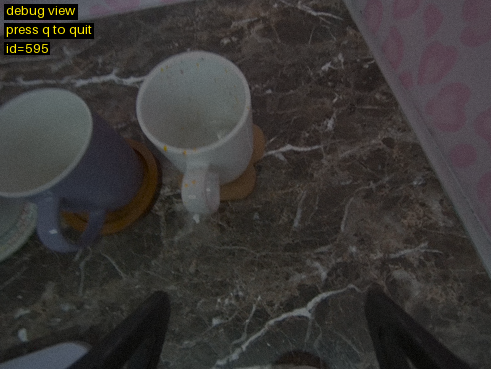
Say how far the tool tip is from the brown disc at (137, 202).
around 0.200 m
